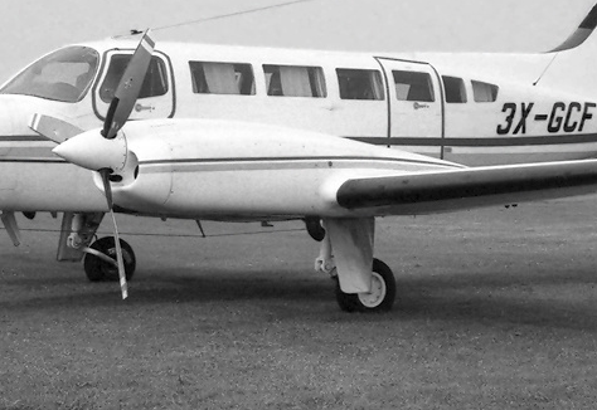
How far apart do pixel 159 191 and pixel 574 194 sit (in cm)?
429

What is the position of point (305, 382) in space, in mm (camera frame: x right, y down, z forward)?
(51, 1351, 8950)

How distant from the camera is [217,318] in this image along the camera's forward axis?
494 inches

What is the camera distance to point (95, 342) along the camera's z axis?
10786 mm

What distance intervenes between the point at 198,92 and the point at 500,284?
516 cm

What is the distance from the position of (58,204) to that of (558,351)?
6253 millimetres

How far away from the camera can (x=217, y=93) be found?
1431 cm

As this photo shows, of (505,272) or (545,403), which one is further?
(505,272)

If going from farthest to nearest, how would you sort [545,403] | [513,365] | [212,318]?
[212,318]
[513,365]
[545,403]

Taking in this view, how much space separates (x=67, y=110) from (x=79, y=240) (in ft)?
12.3

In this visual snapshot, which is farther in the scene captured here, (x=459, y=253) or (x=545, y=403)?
(x=459, y=253)

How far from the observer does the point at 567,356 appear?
33.4 feet

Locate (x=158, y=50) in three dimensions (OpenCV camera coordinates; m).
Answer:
(-1.71, -1.87, 14.11)

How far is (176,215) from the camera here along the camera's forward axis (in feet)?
40.8

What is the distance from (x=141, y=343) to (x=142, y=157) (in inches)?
83.3

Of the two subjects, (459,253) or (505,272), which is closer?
(505,272)

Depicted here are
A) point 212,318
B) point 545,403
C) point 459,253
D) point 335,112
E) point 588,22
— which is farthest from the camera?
point 459,253

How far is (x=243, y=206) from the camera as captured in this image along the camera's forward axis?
12.4 metres

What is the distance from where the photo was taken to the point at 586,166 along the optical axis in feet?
37.5

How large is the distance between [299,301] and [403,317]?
1941 mm

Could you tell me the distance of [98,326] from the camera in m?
11.9

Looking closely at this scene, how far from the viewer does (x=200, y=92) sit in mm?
14212

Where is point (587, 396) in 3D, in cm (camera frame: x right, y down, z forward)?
(207, 137, 849)
